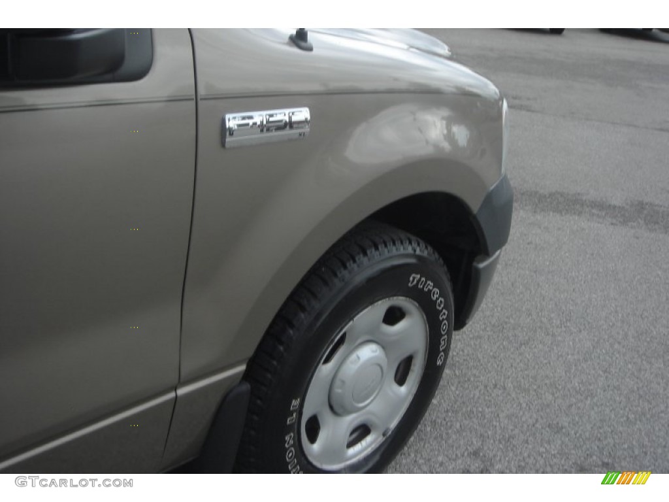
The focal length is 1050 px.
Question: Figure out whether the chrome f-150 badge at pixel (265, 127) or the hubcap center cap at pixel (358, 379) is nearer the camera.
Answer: It's the chrome f-150 badge.

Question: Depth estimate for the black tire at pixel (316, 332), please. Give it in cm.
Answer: Approximately 236.6 cm.

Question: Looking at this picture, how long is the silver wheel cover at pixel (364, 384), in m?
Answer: Roughly 0.478 m.

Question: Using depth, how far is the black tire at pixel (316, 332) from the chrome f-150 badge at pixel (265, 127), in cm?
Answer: Somewhere around 51.5 cm.

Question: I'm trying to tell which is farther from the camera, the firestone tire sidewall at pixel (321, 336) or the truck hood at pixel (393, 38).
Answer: The truck hood is more distant.

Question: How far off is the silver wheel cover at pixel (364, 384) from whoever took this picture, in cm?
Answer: Roughly 260.1 cm from the viewpoint.

